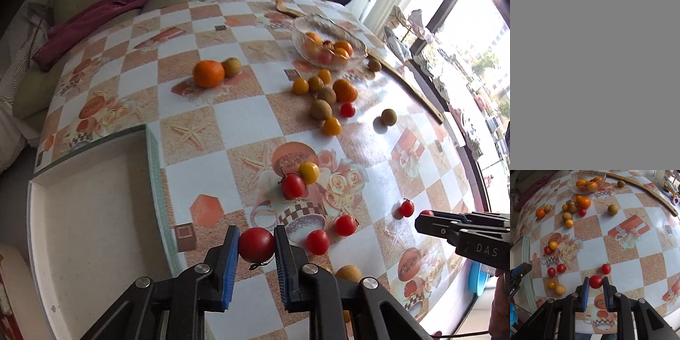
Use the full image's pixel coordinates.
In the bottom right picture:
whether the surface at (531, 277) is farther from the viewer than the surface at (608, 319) yes
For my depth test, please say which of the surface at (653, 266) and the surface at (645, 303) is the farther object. the surface at (653, 266)
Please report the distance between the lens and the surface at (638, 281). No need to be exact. 6 inches
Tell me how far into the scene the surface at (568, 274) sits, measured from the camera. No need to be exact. 7 inches
